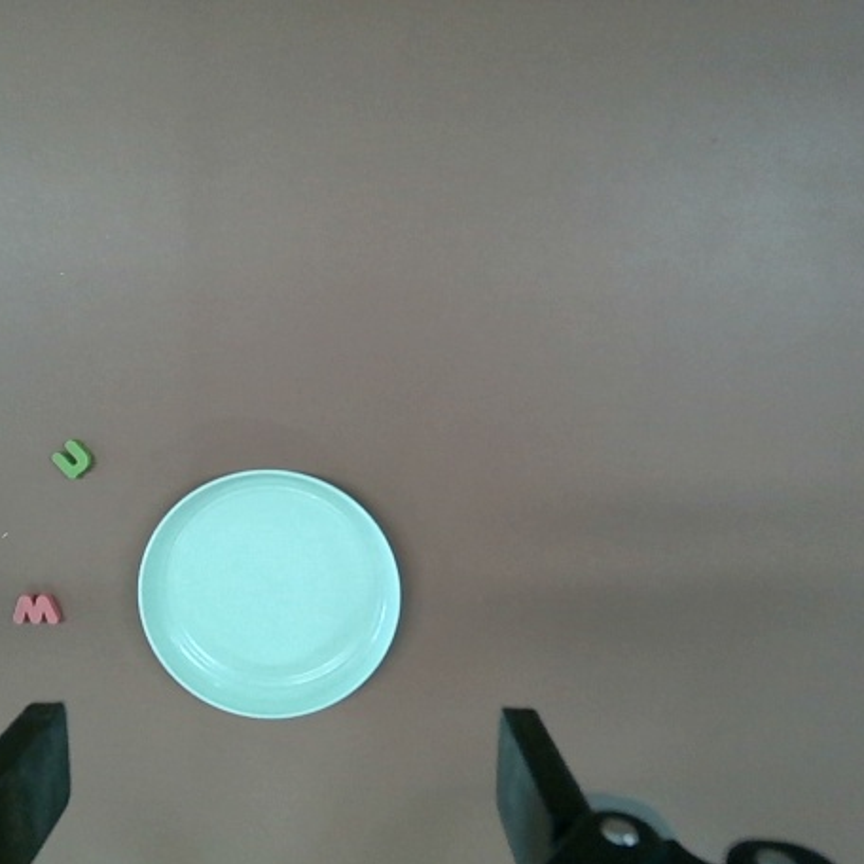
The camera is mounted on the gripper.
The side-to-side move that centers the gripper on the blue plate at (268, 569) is 4.0 cm left.
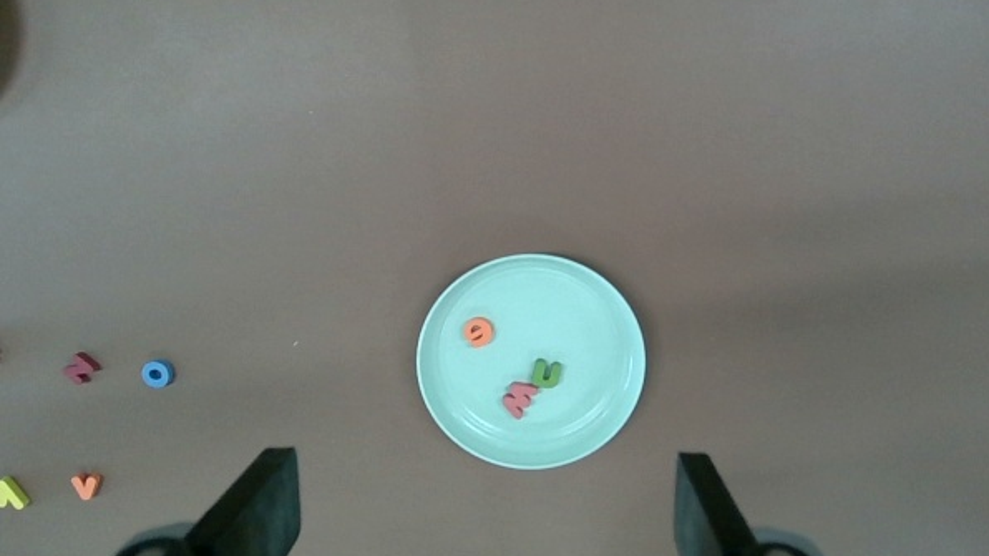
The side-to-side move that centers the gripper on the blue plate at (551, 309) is 2.9 cm right.
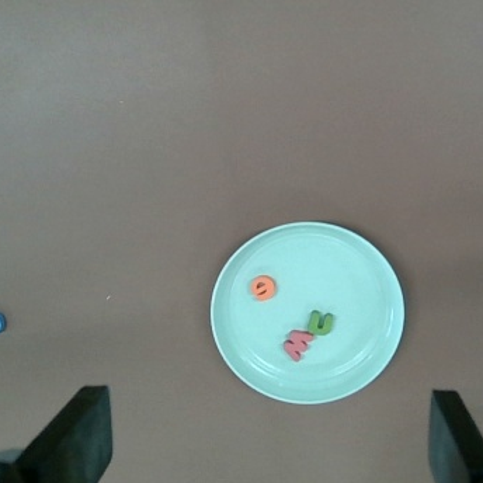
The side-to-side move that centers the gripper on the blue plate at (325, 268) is 2.9 cm right.
